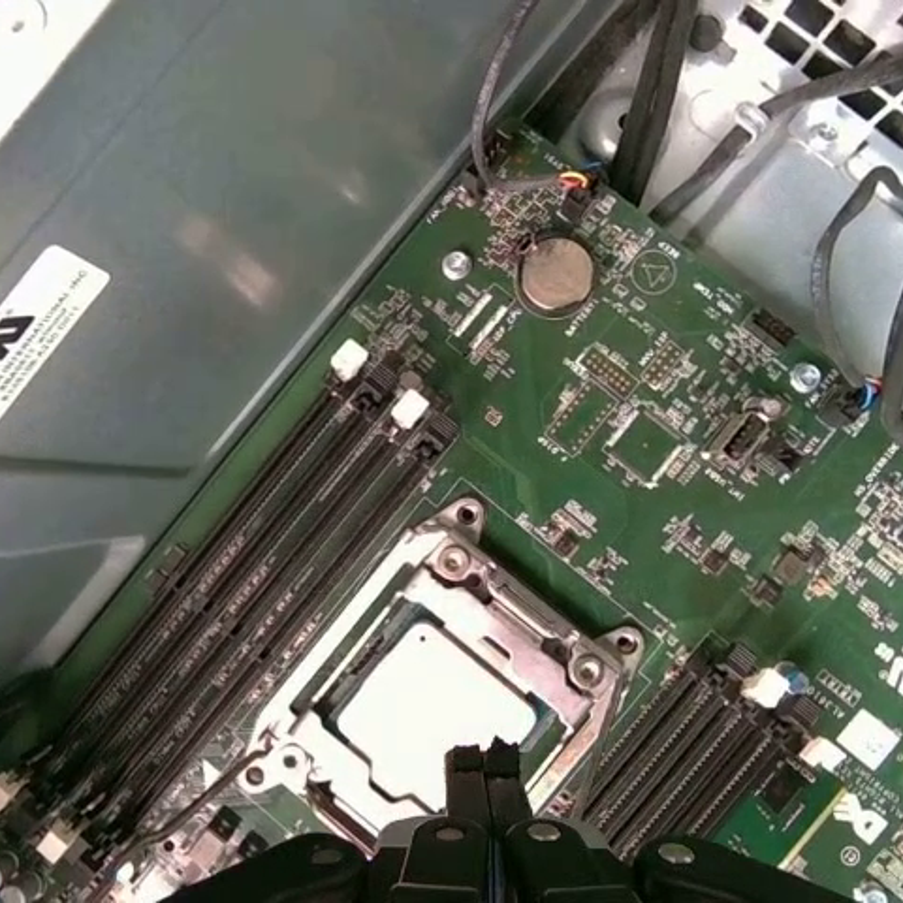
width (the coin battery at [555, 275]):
0.021 meters
